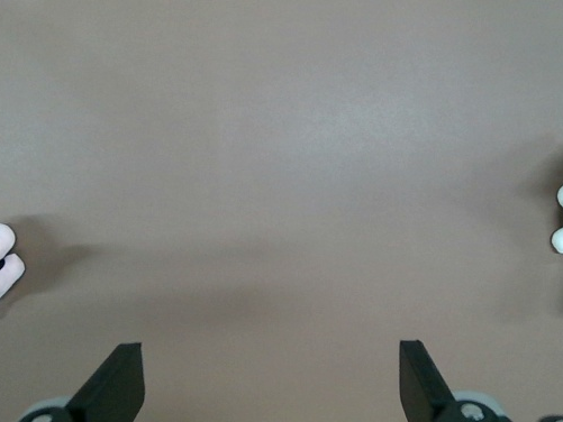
- I want to know how far the surface at [241, 343] is from the camera. Use centimeters.
= 70.3
- What is the distance between the surface at [442, 299] and the surface at [241, 343], measured point to point (centimeters)?
= 32.8
- Report the depth value at the surface at [75, 312]. Use centimeters.
= 70.4
- Range to the surface at [151, 328] (centimeters)?
= 70.4
- How far does the camera sit from the surface at [441, 285] (centimeters)?
= 68.7
